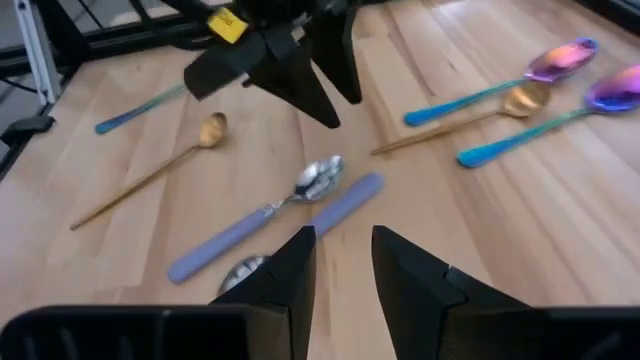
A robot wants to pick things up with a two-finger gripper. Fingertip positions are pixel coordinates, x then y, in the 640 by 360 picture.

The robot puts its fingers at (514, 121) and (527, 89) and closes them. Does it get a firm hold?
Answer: Yes

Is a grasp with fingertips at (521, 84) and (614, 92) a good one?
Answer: No

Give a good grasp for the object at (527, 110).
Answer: [[491, 97], [558, 113]]

